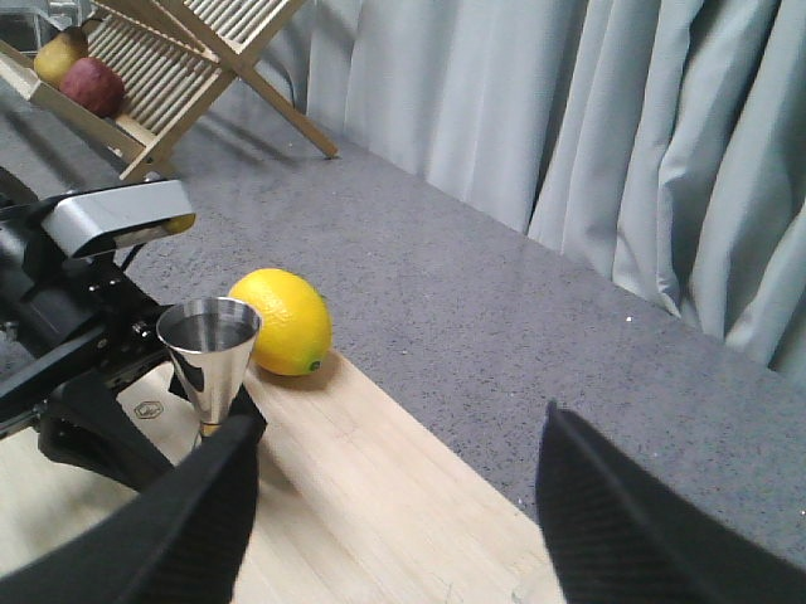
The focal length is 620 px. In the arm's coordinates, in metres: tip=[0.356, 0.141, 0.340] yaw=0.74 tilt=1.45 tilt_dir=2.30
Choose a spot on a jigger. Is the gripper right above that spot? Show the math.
Jigger: at (208, 334)
Spot straight below the gripper: below the picture
Offset right in the picture ≈ -0.088 m
Offset up in the picture ≈ 0.174 m
Picture right, in the arm's axes = (cos(yaw), sin(yaw)) = (cos(0.74), sin(0.74)) = (0.738, 0.674)
Picture up, in the arm's axes = (-sin(yaw), cos(yaw)) = (-0.674, 0.738)
Move = offset right · picture right + offset up · picture up = -0.088 · (0.738, 0.674) + 0.174 · (-0.674, 0.738) = (-0.182, 0.069) m
Goal = tip + move = (0.356, 0.141) + (-0.182, 0.069) = (0.174, 0.210) m
Distance to move = √((-0.182)² + 0.069²) = 0.195 m
Lined up (within 0.02 m)? 0.195 ≥ 0.02, so no
